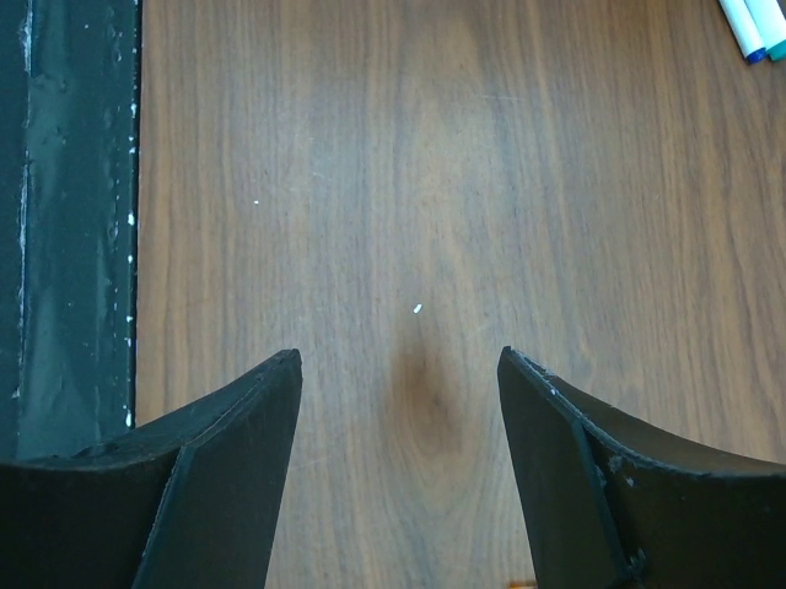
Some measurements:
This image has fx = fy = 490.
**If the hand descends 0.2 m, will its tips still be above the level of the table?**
no

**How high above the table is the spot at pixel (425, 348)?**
approximately 0.000 m

